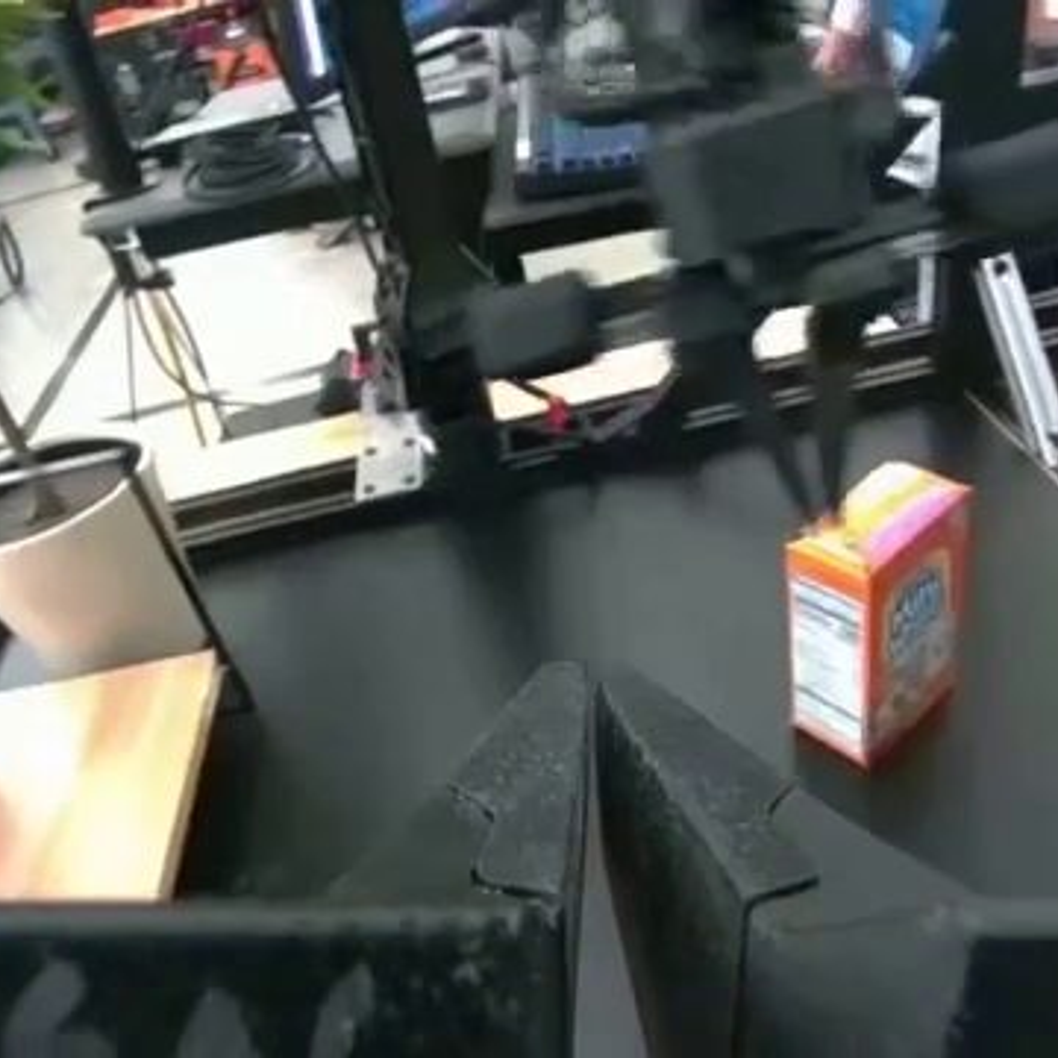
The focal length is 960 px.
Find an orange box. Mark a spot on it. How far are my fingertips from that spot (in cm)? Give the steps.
Where the fingertips would meet: at (590, 704), depth ≈ 11.0 cm
Orange box: at (877, 568), depth ≈ 37.2 cm
Ahead = object depth - fingertip depth = 37.2 - 11.0 = 26.2 cm
Right of the fingertips ≈ 13.7 cm
Down from the fingertips ≈ -0.7 cm
Straight-line distance = √(ahead² + right² + down²) = √(26.2² + 13.7² + (-0.7)²) = 29.6 cm
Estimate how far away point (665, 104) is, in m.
0.29
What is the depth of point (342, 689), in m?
0.56
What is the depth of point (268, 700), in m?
0.57
